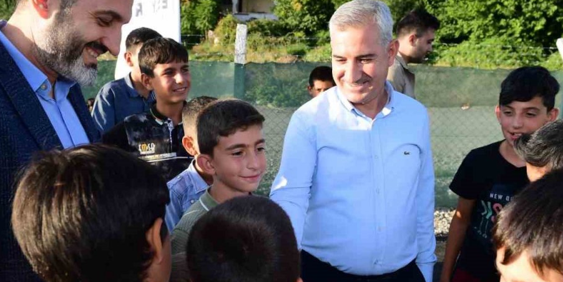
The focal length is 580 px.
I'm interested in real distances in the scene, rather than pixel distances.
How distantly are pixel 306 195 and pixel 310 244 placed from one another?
255 millimetres

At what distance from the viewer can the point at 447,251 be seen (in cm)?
301

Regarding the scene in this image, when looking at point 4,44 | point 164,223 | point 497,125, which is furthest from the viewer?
point 497,125

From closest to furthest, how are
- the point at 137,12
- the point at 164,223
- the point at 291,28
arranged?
the point at 164,223, the point at 137,12, the point at 291,28

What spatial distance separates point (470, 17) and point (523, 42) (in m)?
2.82

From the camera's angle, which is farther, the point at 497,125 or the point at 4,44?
the point at 497,125

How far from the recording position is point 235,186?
2.48 m

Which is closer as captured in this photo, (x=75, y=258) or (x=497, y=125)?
(x=75, y=258)

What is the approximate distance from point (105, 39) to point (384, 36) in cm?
115

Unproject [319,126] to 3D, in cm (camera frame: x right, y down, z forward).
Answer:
(16, -6, 243)

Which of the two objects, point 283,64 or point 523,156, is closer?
point 523,156

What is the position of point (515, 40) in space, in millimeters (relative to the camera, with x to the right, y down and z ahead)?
(9909, -4255, 25170)

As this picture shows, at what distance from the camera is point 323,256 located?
2.47 m

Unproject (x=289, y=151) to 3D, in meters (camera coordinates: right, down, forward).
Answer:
(0.03, 0.04, 2.42)

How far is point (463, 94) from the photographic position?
6.10m

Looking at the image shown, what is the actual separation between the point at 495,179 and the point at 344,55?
98cm

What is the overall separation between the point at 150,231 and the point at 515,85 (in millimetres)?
2237

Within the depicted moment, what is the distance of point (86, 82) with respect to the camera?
6.32 feet

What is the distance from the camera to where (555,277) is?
136cm

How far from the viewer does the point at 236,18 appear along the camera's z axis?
40351 millimetres

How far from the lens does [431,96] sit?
6059 mm

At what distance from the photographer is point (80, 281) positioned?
121 cm

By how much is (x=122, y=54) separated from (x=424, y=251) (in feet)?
10.7
